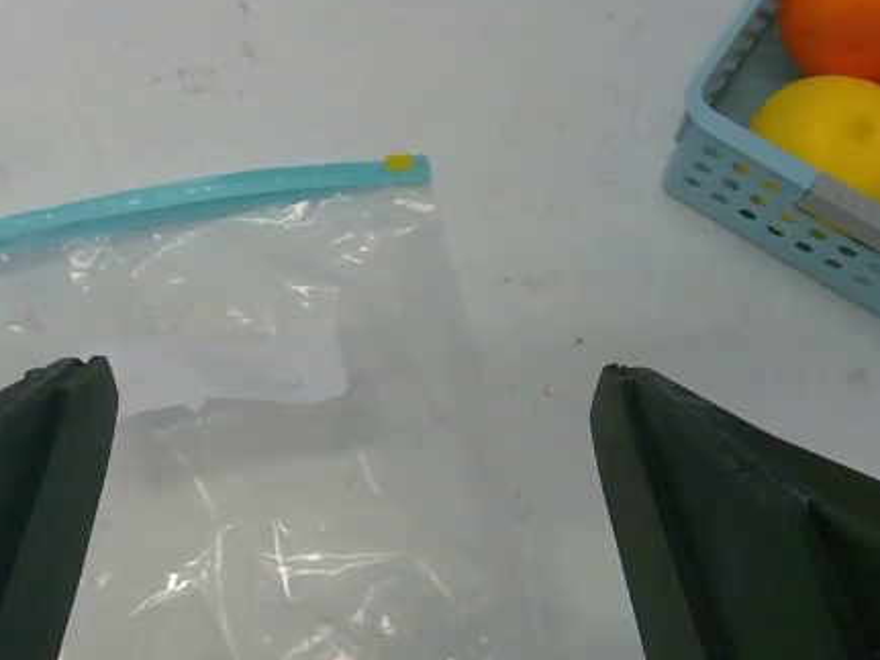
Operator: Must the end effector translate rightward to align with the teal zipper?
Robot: no
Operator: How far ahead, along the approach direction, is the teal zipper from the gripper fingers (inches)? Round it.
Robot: 9 in
